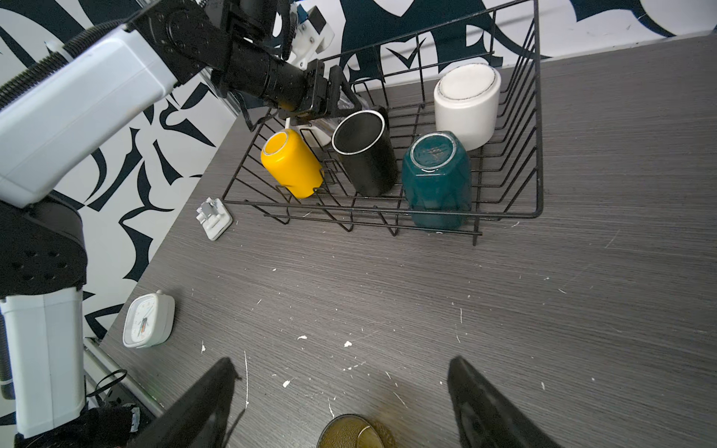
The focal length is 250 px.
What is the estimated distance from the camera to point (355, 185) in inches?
16.24

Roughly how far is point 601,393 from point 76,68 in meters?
0.56

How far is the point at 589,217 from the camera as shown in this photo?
0.31m

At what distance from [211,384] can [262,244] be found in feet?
1.49

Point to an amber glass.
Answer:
(351, 432)

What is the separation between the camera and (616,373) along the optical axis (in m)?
0.24

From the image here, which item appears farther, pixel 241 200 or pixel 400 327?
pixel 241 200

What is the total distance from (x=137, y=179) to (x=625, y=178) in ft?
3.17

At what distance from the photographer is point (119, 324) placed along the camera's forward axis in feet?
1.91

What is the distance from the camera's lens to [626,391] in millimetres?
232

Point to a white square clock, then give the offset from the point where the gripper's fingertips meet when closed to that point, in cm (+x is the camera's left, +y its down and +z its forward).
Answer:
[149, 320], offset (36.9, 11.8, 38.9)

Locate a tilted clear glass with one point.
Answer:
[351, 102]

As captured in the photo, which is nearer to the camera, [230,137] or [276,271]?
[276,271]

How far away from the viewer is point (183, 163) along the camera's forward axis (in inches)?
29.97

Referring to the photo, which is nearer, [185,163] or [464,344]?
[464,344]

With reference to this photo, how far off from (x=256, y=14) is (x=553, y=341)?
0.48 metres

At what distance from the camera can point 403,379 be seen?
12.02 inches

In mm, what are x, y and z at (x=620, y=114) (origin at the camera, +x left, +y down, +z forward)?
(-386, -146, 348)

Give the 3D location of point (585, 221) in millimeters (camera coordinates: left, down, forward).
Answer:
(-297, -6, 305)

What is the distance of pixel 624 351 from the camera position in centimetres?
24.3
